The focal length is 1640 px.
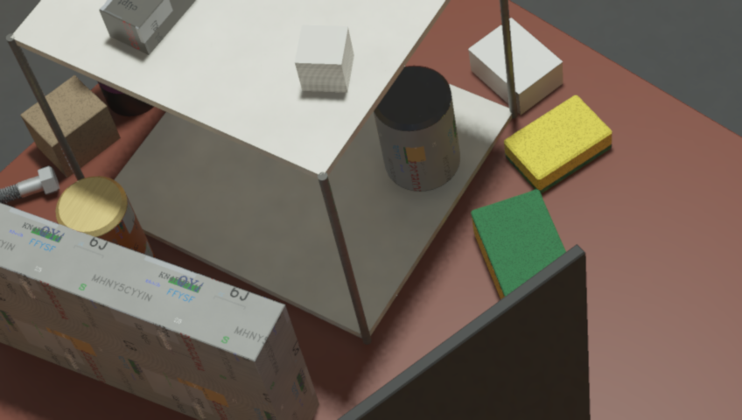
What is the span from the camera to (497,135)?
160.4 cm

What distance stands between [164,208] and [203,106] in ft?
0.976

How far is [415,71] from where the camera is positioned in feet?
4.985

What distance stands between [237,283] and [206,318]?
235mm

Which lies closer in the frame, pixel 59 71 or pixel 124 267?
pixel 124 267

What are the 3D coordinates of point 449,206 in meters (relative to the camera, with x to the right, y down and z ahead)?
(0.075, -0.003, 1.566)

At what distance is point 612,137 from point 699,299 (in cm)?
19.5

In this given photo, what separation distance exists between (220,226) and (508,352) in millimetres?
646

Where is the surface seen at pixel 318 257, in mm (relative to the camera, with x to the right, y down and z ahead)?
(-49, 45, 1554)

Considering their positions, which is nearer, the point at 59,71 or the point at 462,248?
the point at 462,248

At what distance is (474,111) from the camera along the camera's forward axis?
1.622 meters

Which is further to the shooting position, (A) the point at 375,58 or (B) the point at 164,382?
(B) the point at 164,382

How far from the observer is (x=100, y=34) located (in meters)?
1.382

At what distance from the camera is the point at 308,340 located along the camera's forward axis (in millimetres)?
1518

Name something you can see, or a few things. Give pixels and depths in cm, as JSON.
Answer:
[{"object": "can", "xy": [418, 129], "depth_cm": 148.9}]

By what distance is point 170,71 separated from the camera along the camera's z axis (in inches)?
53.22

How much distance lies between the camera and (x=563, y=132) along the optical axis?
1.572 m

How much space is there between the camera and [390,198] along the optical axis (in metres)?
1.580
